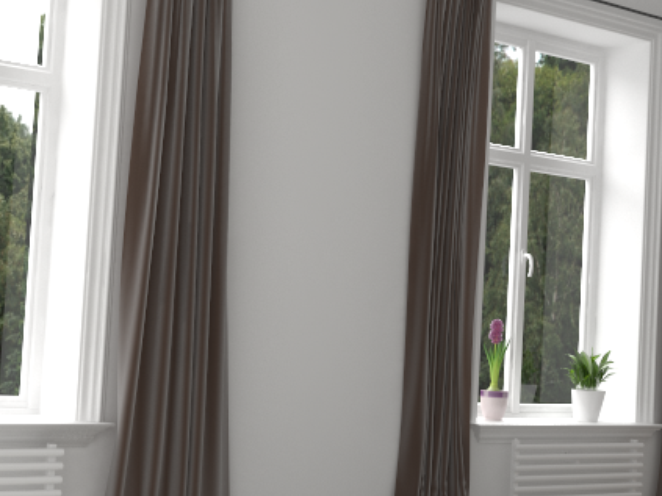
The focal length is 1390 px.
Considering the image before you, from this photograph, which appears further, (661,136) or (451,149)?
(661,136)

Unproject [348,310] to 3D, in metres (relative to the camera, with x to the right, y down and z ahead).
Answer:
(0.07, 0.26, 5.80)

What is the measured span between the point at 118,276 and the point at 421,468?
165 centimetres

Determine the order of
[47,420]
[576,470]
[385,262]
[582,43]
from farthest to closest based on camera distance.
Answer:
1. [582,43]
2. [576,470]
3. [385,262]
4. [47,420]

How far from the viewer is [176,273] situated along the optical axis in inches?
203

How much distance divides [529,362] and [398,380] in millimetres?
1246

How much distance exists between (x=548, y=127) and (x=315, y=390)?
86.4 inches

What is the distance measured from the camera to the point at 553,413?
23.1ft

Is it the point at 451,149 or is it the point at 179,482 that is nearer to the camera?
the point at 179,482

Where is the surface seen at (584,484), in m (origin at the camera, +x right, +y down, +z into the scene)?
(1.19, 1.11, 6.55)

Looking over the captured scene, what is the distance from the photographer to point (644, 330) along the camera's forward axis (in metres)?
7.03

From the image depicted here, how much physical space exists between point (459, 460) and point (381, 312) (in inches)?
29.4

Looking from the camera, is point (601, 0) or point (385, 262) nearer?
point (385, 262)

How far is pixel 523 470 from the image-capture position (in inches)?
247

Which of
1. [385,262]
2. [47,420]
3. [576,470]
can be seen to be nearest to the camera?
[47,420]

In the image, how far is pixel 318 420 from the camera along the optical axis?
5.69m

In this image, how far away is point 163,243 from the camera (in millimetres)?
5092

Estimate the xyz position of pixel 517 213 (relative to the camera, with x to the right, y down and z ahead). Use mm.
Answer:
(923, -171, 6925)

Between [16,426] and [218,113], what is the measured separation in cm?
140

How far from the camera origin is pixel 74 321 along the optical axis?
16.7 ft

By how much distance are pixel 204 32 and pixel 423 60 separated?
1207 millimetres

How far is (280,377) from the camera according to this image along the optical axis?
5574 millimetres

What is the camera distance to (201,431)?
5098 millimetres
